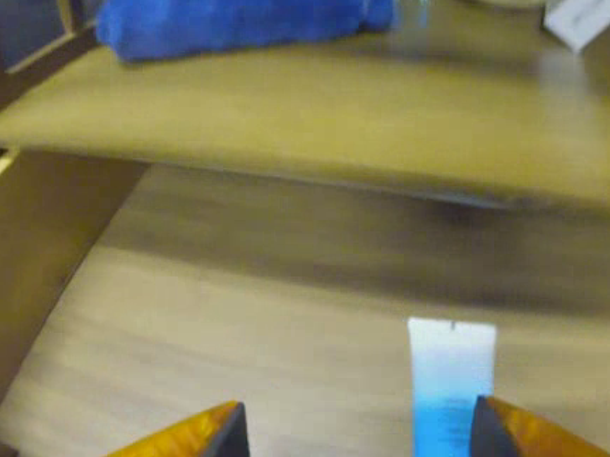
- I want to know how far the countertop at (332, 116) is from the camera.
A) 219 millimeters B) 356 millimeters C) 135 millimeters D) 83 millimeters
- A
- I want to know how far the point at (6, 390) is from the camera.
A) 24 millimeters B) 231 millimeters C) 109 millimeters D) 52 millimeters
- B
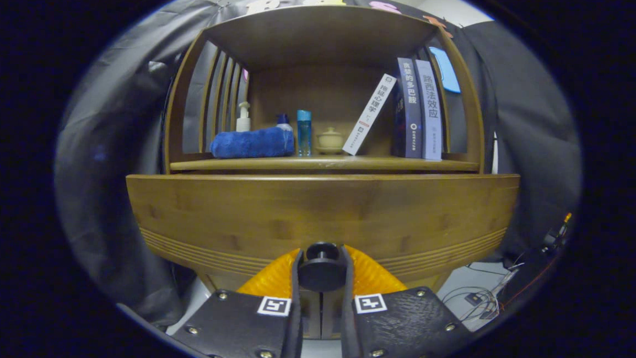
- I want to know how far the white pump bottle at (243, 117) is from the camera.
A) 484 millimeters B) 298 millimeters
- A
- I want to know how far the small lidded pot at (330, 139) is from the camera.
A) 153 millimeters B) 87 millimeters C) 473 millimeters D) 269 millimeters
- C
